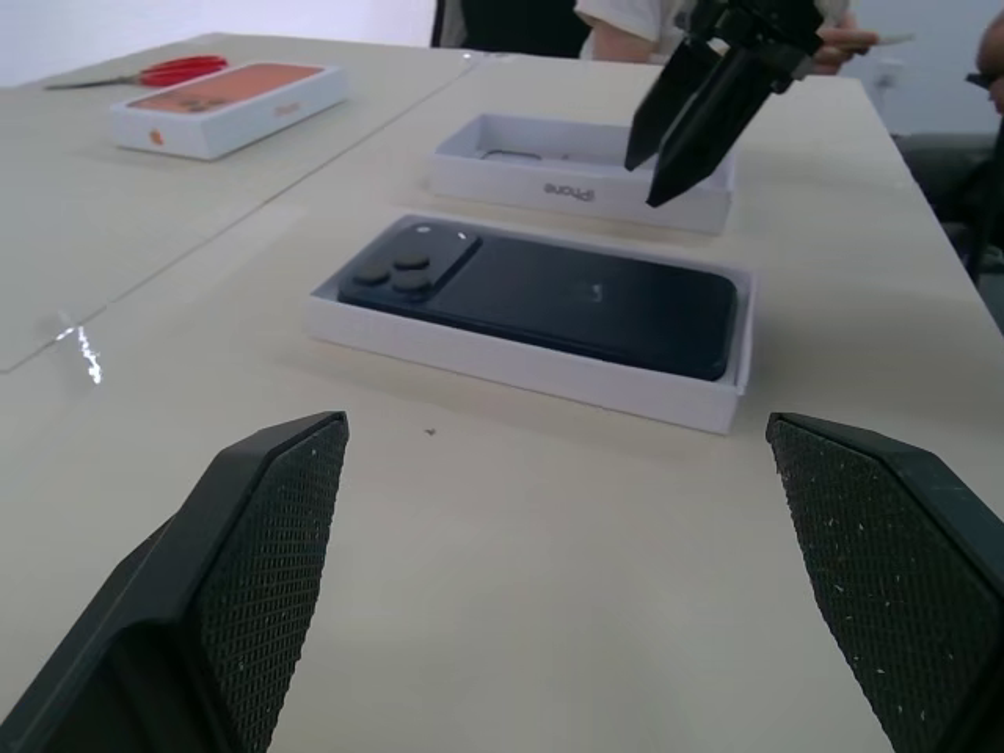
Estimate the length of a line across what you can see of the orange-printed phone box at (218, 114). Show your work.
Actual span ≈ 19.5 cm
Endpoints: (118, 145), (345, 76)
Span in the image = sqrt((345 - 118)^2 + (145 - 76)^2) = 237 px
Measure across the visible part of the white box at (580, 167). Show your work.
Actual span ≈ 18.1 cm
Endpoints: (438, 148), (733, 189)
Span in the image = sqrt((733 - 438)^2 + (189 - 148)^2) = 298 px
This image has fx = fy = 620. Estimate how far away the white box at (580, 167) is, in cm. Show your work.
Depth = focal length * actual span / span in the image = 620 * 18.1 / 298 = 37.7 cm
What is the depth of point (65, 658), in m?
0.06
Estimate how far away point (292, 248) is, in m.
0.33
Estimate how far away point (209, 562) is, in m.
0.06
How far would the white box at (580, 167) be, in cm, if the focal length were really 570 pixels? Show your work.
Depth = focal length * actual span / span in the image = 570 * 18.1 / 298 = 34.6 cm
